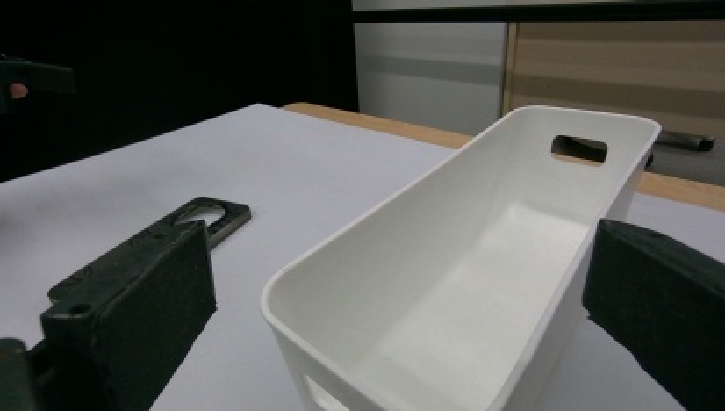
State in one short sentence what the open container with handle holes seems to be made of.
It seems to be made of smooth white plastic.
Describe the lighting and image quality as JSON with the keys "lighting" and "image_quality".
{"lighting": "indoor light, with a very dark area at the upper left", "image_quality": "slightly soft and grainy, but objects are clear enough to make out"}
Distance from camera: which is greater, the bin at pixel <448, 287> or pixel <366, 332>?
The bin at pixel <448, 287>
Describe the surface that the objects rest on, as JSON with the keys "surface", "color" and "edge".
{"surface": "flat tabletop with a plain covering", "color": "white", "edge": "light wood color visible along the far side"}
